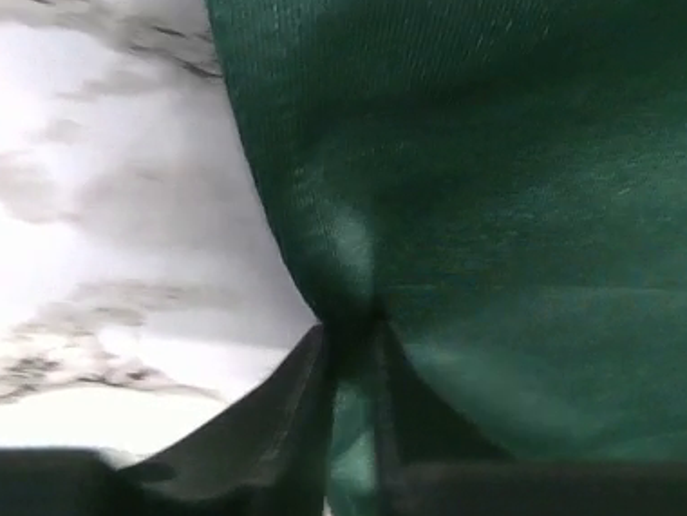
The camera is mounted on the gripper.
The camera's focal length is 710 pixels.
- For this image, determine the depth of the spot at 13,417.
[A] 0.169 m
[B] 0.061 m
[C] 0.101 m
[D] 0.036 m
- A
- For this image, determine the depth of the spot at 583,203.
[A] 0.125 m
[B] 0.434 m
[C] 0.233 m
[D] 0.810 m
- A
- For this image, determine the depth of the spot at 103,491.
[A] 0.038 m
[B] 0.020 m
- A
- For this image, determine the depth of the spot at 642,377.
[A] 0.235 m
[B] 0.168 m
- B
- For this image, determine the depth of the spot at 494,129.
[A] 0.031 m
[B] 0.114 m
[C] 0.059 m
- B
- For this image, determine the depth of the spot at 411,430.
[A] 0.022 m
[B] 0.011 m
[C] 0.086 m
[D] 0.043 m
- C
